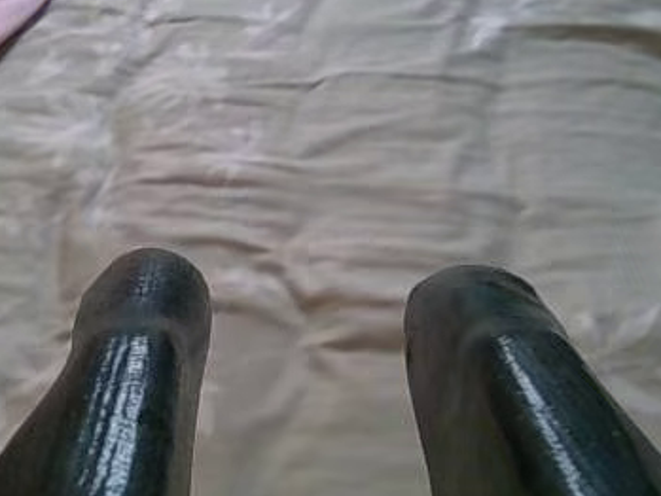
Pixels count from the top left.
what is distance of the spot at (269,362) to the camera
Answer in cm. ~41.9 cm
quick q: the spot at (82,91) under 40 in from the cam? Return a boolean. true
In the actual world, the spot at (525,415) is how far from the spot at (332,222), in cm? ~43.0 cm
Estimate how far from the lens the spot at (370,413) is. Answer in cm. ~40.1 cm
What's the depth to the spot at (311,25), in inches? ~25.8 in
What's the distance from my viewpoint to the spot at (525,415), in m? ~0.068 m
